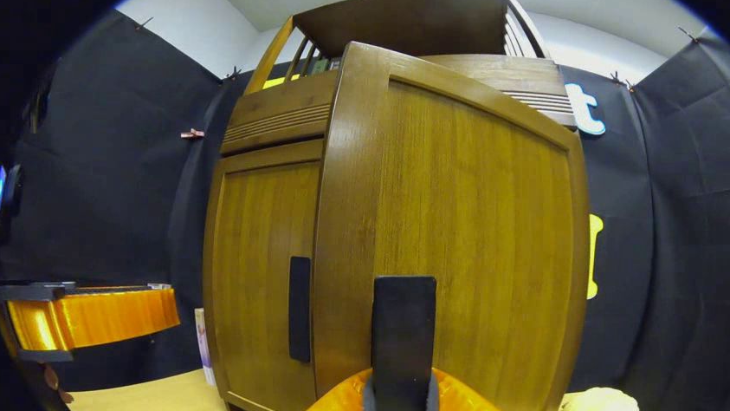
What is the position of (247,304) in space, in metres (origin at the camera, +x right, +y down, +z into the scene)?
(-0.178, 0.156, 0.357)

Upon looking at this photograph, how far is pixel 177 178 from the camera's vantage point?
0.911 meters

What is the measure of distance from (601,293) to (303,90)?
3.424 ft

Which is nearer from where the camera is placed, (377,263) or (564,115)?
(377,263)

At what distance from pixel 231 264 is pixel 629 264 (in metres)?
1.128

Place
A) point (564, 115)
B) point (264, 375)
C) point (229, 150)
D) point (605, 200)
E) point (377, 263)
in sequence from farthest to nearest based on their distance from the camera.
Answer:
1. point (605, 200)
2. point (229, 150)
3. point (264, 375)
4. point (564, 115)
5. point (377, 263)

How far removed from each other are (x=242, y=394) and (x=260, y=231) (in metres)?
0.338

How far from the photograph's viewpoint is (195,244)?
91.6 cm

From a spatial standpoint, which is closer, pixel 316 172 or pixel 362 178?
pixel 362 178

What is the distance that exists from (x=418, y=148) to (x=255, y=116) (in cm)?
37.6

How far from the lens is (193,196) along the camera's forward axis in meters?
0.949

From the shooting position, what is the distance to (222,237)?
1.307 ft

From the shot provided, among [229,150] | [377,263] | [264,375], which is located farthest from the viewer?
[229,150]

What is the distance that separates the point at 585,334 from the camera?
60.8 cm

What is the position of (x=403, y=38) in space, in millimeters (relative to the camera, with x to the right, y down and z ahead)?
(93, -577, 690)

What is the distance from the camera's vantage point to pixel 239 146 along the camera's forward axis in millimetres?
426

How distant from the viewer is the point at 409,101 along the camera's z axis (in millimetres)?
175

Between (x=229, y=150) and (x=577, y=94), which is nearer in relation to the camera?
(x=229, y=150)

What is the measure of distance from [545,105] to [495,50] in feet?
1.885

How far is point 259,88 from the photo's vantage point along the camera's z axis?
518 millimetres

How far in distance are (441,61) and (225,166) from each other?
0.384 meters

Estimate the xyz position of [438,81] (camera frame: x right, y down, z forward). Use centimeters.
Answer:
(5.0, -10.5, 18.1)

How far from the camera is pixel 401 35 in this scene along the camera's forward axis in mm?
680
